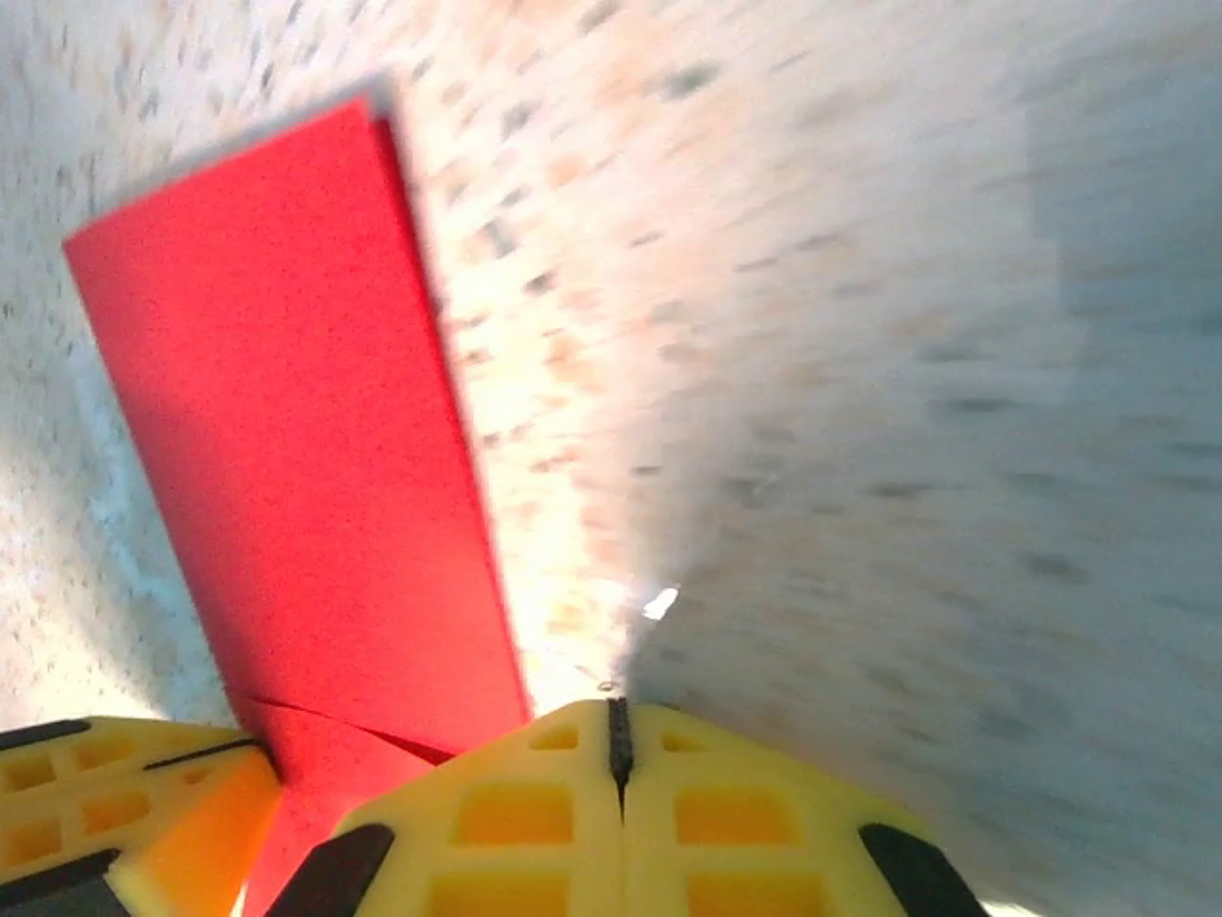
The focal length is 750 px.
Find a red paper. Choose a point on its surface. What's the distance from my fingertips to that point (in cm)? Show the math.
Where the fingertips would meet: pixel (624, 743), depth ~ 9.3 cm
Red paper: pixel (256, 297), depth ~ 11.2 cm
Forward = object depth - fingertip depth = 11.2 - 9.3 = 1.9 cm
Right of the fingertips ~ -5.5 cm
Down from the fingertips ~ -6.0 cm
Straight-line distance = sqrt(forward**2 + right**2 + down**2) = sqrt(1.9**2 + (-5.5)**2 + (-6.0)**2) = 8.4 cm
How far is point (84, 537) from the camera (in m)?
0.191
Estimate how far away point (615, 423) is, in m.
0.084
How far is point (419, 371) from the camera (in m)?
0.098
